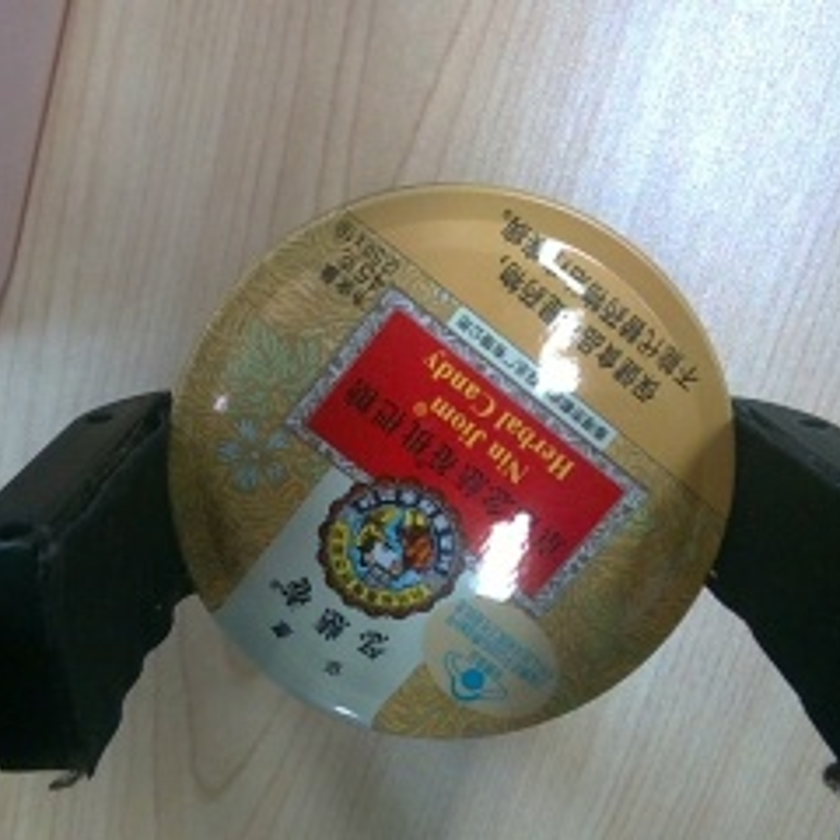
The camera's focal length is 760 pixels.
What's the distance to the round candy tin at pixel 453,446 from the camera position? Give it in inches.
3.5
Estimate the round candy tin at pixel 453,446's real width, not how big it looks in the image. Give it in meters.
0.068
